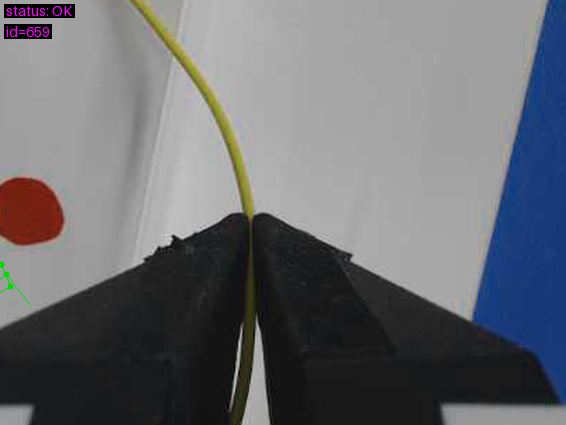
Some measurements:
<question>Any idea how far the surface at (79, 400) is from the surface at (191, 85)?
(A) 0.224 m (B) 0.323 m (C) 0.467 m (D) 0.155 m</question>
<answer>(D)</answer>
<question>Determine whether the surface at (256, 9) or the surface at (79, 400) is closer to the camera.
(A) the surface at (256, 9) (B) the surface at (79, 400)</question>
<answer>(B)</answer>
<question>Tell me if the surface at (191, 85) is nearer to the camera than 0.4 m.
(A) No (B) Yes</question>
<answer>(B)</answer>
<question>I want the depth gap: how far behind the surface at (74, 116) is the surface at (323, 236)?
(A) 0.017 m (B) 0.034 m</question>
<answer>(B)</answer>
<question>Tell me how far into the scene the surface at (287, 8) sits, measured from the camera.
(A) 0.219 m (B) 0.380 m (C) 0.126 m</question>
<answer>(A)</answer>
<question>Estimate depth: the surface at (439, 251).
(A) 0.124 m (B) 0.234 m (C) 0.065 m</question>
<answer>(B)</answer>
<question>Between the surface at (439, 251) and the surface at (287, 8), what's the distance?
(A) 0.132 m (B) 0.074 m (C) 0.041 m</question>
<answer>(B)</answer>
